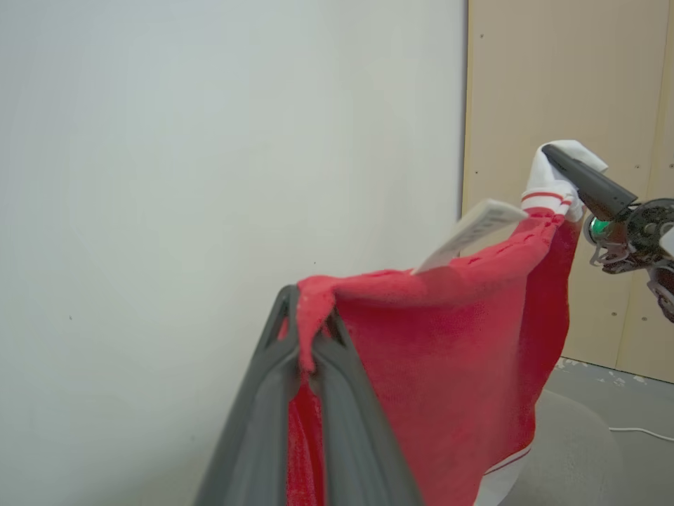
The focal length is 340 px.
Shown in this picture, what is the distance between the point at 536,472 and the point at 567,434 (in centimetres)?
12.1

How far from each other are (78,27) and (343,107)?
521 mm

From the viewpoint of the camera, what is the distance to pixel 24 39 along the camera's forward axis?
42.1 cm

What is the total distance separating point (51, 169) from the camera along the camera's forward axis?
18.32 inches

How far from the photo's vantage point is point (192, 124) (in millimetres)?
596

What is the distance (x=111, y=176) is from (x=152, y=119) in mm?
118

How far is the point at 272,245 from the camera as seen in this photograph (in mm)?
711

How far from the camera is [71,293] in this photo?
1.644 feet

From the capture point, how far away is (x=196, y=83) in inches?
23.14

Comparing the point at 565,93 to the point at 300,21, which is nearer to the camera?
the point at 300,21

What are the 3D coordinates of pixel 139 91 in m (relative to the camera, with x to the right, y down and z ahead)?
(-0.323, -0.268, 0.530)

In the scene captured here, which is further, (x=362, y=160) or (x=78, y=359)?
(x=362, y=160)

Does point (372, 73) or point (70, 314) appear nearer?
point (70, 314)

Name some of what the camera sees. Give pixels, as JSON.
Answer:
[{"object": "white cable", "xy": [673, 440]}, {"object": "wooden panel", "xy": [590, 84]}]

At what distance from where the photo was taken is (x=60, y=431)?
0.492 m

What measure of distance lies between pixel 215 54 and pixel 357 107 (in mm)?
348

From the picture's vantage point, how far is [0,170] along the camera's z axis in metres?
0.422

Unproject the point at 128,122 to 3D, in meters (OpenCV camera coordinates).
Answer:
(-0.340, -0.216, 0.527)
